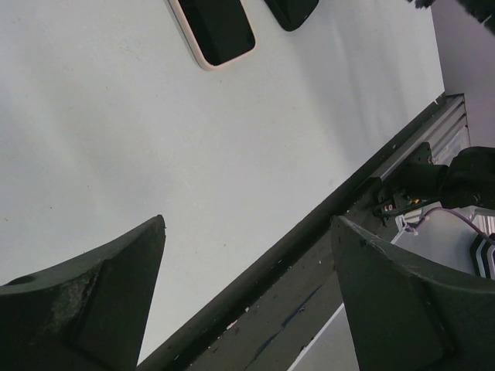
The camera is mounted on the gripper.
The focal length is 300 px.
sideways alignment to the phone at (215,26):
left: 3.2cm
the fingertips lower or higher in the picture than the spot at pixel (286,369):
higher
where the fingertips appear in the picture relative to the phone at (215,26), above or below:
below
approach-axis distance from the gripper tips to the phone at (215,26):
23.2cm
